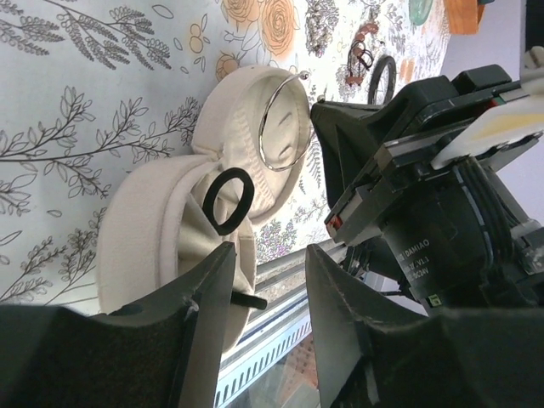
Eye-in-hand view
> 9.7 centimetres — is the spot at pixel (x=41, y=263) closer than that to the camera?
Nope
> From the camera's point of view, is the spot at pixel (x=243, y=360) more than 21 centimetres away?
Yep
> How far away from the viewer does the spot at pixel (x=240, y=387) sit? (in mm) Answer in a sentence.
Looking through the camera, the spot at pixel (x=240, y=387) is about 316 millimetres away.
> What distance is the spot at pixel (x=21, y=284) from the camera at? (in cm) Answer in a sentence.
In camera coordinates, the spot at pixel (x=21, y=284) has a depth of 13.1 centimetres.
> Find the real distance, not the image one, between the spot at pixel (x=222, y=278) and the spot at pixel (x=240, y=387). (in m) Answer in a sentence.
A straight line from the spot at pixel (x=222, y=278) to the spot at pixel (x=240, y=387) would be 0.239 metres long.
